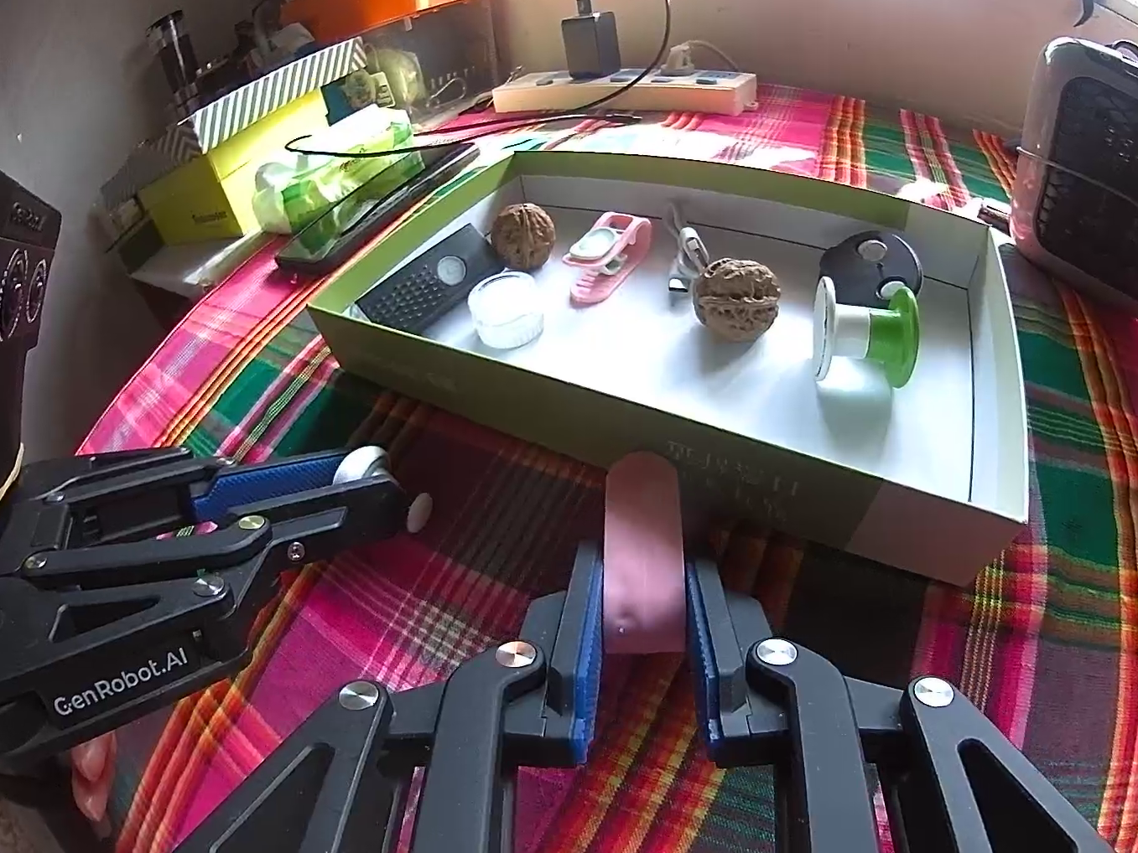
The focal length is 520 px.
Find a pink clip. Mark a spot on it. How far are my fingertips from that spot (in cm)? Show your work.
Where the fingertips would meet: pixel (641, 567), depth ≈ 12.9 cm
Pink clip: pixel (597, 284), depth ≈ 20.7 cm
Ahead = object depth − fingertip depth = 20.7 − 12.9 = 7.8 cm
Right of the fingertips ≈ -1.8 cm
Down from the fingertips ≈ -9.5 cm
Distance = √(ahead² + right² + down²) = √(7.8² + (-1.8)² + (-9.5)²) = 12.4 cm
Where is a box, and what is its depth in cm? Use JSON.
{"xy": [895, 462], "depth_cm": 14.2}
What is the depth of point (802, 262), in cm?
20.9
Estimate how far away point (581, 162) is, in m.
0.24
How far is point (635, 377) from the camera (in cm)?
17.5
